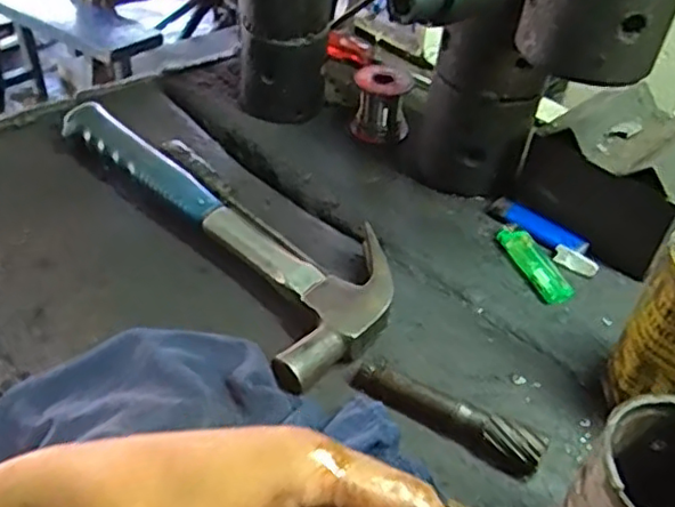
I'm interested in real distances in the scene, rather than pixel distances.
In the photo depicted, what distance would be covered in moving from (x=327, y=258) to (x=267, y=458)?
0.294 m

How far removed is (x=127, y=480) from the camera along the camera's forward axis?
23.9cm

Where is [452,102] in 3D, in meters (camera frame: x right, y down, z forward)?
(0.091, -0.120, 0.548)

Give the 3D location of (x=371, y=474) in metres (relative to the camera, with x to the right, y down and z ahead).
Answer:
(0.012, 0.079, 0.247)

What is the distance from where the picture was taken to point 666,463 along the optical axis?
12.59 inches

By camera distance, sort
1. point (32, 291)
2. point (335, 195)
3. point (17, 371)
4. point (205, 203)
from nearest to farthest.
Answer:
1. point (17, 371)
2. point (32, 291)
3. point (205, 203)
4. point (335, 195)

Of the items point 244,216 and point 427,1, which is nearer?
point 427,1

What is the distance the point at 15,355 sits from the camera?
436 millimetres

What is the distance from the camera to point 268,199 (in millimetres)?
579

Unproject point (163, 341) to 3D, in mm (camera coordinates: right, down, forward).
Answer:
(-105, 53, 417)

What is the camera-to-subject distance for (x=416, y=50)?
0.768 metres

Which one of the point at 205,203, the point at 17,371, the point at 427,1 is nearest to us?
the point at 427,1

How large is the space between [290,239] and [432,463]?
218mm

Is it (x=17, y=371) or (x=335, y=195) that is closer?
(x=17, y=371)

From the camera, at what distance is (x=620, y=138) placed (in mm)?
530

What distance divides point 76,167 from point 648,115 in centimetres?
47.3

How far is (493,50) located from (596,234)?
0.203 m

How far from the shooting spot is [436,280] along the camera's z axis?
51.3cm

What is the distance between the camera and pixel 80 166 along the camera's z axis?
0.585 meters

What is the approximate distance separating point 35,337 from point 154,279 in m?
0.094

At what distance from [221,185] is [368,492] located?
35.7cm

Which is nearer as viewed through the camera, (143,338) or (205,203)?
(143,338)

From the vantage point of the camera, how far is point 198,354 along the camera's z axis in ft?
1.366
